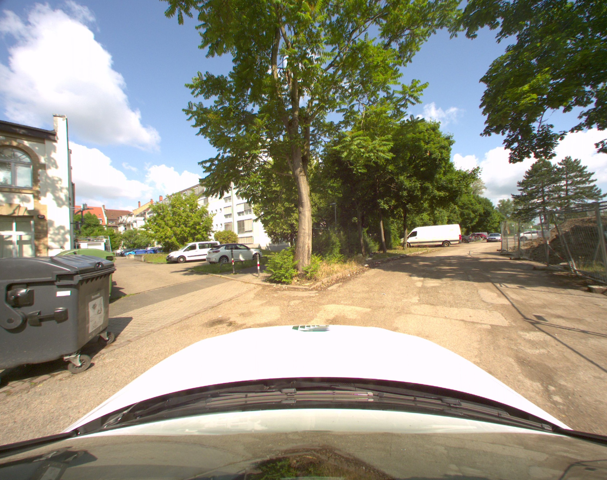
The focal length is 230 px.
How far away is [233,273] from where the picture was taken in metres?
10.8

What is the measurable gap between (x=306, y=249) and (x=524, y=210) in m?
67.8

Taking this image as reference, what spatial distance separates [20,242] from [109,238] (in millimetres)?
67108

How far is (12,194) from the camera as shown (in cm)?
1158

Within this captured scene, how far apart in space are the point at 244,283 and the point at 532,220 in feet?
37.6

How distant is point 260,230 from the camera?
3946cm

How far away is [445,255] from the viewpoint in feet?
49.2

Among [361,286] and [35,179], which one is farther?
[35,179]

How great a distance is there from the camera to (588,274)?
6.25 metres

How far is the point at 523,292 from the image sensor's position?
547 centimetres

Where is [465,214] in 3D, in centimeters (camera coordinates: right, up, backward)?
(3307, 508, -4771)

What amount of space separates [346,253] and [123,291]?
1080 cm

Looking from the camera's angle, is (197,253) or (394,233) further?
(394,233)

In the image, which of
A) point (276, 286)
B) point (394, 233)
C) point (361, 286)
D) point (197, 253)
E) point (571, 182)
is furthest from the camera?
point (571, 182)

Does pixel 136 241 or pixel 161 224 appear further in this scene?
pixel 136 241

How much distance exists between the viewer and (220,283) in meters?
8.47

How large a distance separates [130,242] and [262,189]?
7608 cm

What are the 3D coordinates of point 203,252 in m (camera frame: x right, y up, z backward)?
(-10.26, -1.32, -22.28)

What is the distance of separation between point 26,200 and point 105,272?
15.0 meters

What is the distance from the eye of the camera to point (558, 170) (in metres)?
48.6

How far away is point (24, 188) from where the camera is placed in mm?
11964

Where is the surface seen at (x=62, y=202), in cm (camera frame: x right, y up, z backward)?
(-1369, 202, -1269)

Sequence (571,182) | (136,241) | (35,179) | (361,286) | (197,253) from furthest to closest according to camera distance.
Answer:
(136,241)
(571,182)
(197,253)
(35,179)
(361,286)
